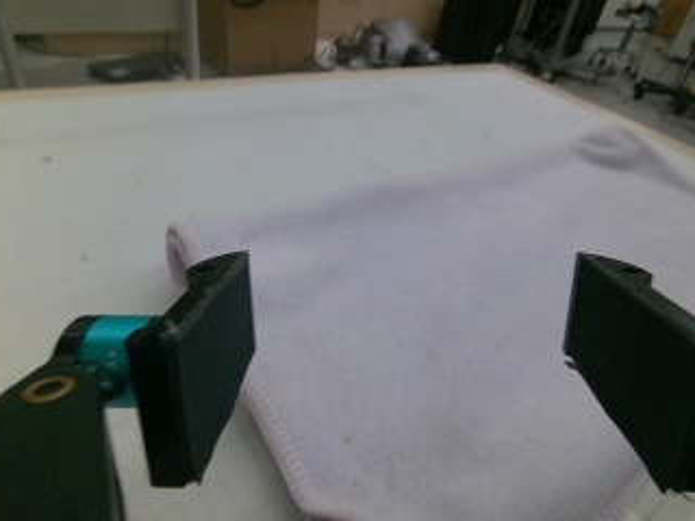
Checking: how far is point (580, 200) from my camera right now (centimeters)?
33.4 cm

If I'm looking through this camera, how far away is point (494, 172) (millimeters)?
350 mm

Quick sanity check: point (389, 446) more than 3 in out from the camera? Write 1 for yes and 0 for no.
1

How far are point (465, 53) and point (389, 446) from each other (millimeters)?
3121 mm

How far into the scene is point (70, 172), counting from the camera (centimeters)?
27.3 cm

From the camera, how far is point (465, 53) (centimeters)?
288.5 cm

